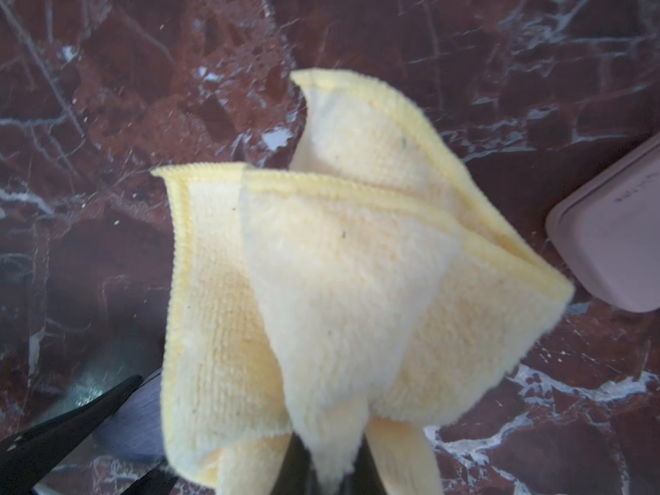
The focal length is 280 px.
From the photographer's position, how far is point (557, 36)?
17.9 cm

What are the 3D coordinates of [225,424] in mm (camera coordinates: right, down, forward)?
(-31, 49, 82)

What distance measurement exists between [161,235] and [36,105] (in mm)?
139

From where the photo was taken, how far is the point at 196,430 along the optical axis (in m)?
0.083

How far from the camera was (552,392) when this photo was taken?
19.8cm

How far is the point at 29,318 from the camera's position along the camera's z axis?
9.23 inches

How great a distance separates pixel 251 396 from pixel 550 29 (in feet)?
0.837

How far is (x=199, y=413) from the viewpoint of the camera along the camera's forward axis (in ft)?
0.275

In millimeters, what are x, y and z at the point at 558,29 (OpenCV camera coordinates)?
(145, -129, 179)

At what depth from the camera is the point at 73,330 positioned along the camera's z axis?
231 mm

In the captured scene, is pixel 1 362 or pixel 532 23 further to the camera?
pixel 1 362

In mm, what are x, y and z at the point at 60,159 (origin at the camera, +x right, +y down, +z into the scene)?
(-215, -65, 219)

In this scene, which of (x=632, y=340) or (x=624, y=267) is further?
(x=632, y=340)

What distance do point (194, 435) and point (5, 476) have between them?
0.149 meters

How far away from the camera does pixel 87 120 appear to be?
0.702ft

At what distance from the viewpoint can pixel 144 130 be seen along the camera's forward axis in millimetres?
210

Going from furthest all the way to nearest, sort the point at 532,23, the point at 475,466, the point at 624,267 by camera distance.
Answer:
the point at 475,466
the point at 532,23
the point at 624,267

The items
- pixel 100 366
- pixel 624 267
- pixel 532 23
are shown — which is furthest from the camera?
pixel 100 366

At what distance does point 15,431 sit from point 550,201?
0.472 m

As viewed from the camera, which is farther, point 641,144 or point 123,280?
point 123,280

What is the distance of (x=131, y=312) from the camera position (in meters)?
0.224

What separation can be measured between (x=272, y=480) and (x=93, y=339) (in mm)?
240

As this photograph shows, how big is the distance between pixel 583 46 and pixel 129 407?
368mm
